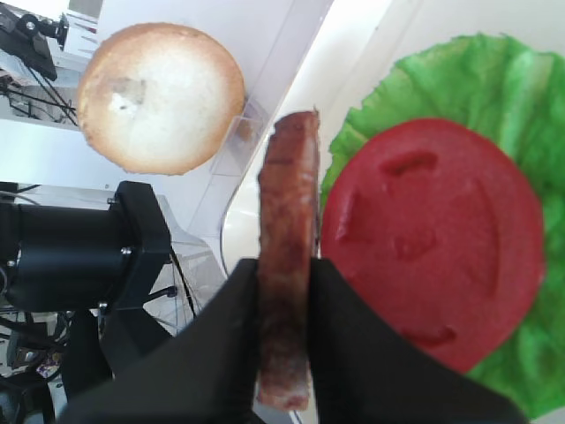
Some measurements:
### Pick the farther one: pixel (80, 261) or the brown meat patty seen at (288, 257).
pixel (80, 261)

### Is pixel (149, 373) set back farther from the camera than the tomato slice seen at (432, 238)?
No

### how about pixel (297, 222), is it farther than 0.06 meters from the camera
Yes

